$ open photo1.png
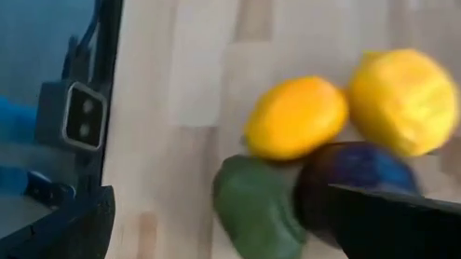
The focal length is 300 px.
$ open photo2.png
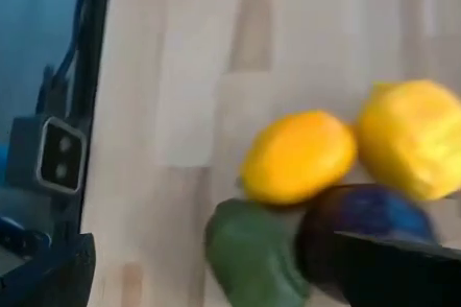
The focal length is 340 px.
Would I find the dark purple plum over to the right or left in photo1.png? Right
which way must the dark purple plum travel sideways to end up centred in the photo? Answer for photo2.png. Left
